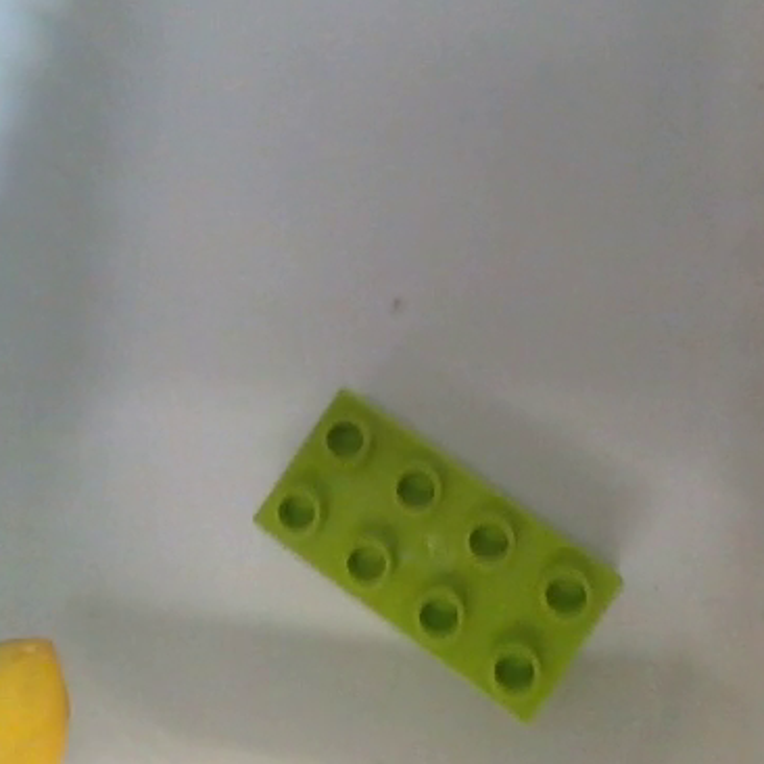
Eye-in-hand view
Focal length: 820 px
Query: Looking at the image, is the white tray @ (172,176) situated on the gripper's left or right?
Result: left
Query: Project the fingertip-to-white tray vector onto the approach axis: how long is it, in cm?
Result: approx. 12.0 centimetres
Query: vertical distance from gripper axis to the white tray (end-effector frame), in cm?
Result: up by 3.1 centimetres
